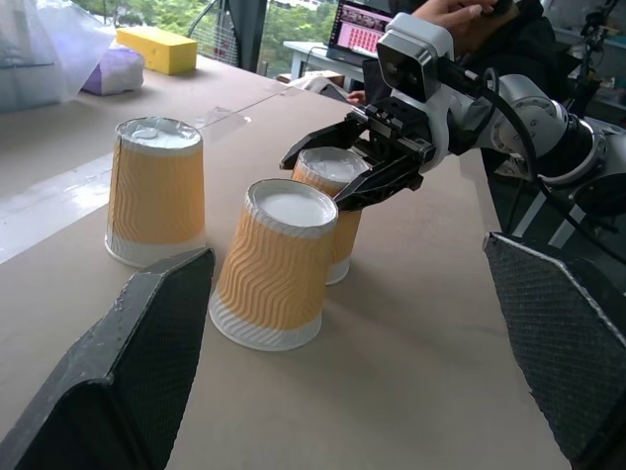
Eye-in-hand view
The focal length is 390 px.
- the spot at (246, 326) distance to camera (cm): 22.3
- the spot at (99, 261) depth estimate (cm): 25.8
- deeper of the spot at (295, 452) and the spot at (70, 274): spot at (70, 274)
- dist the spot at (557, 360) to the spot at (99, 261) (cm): 26.4
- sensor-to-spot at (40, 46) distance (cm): 41.4
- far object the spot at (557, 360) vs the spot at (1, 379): spot at (1, 379)
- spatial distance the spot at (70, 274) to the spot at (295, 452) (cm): 17.3
